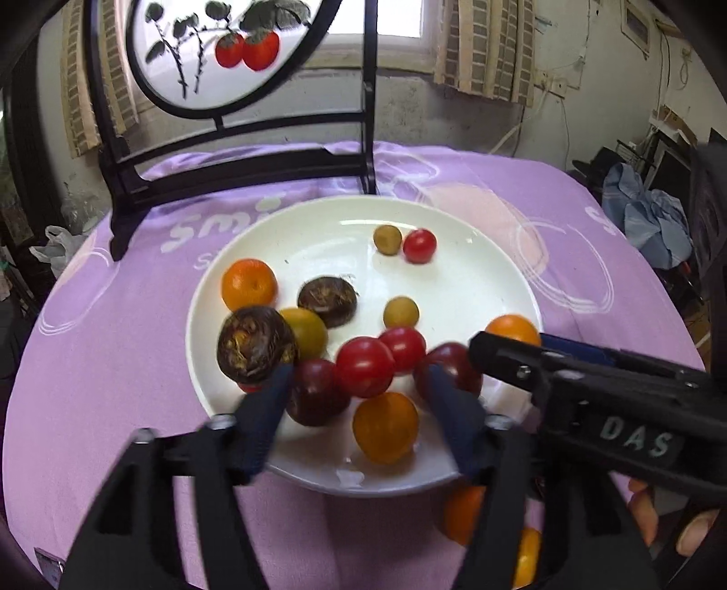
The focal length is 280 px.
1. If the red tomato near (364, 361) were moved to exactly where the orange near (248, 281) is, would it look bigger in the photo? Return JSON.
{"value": "no"}
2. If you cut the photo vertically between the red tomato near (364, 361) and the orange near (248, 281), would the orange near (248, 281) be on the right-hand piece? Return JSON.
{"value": "no"}
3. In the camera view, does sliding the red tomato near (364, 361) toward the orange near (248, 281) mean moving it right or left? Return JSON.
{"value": "left"}
